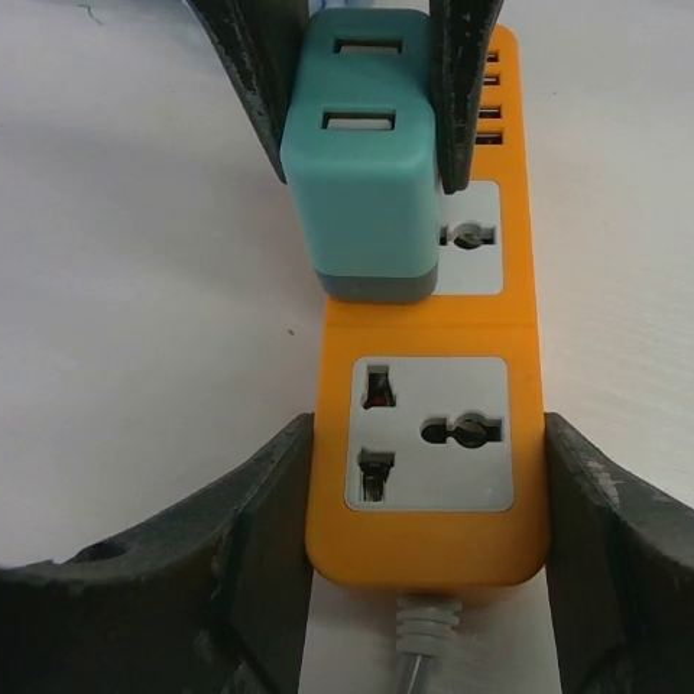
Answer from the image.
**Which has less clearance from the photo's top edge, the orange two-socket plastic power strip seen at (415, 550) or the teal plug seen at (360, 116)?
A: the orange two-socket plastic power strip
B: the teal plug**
B

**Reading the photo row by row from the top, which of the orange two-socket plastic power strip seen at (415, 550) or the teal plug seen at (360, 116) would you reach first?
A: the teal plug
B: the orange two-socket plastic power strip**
A

